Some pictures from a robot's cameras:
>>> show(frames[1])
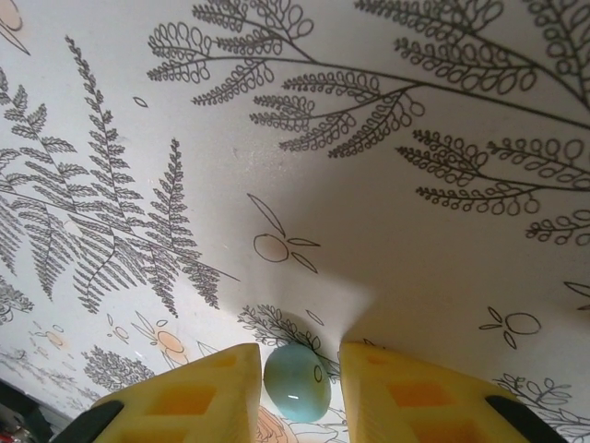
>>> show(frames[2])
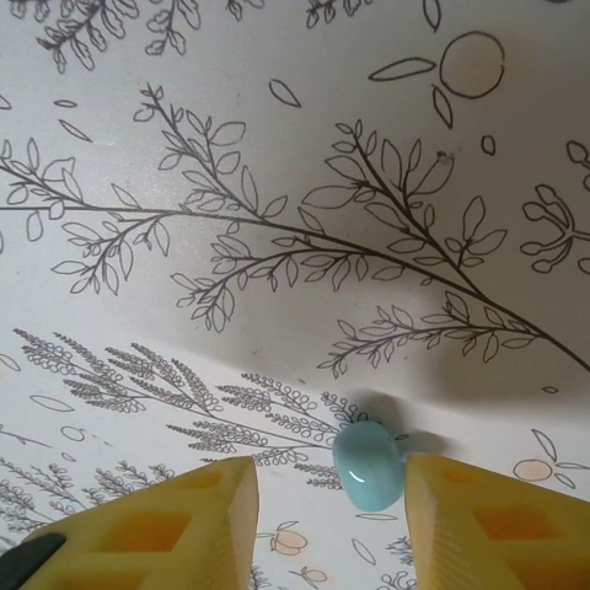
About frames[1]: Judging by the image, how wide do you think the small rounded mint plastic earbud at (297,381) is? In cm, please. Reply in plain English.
Measured across, the small rounded mint plastic earbud at (297,381) comes to 1.7 centimetres.

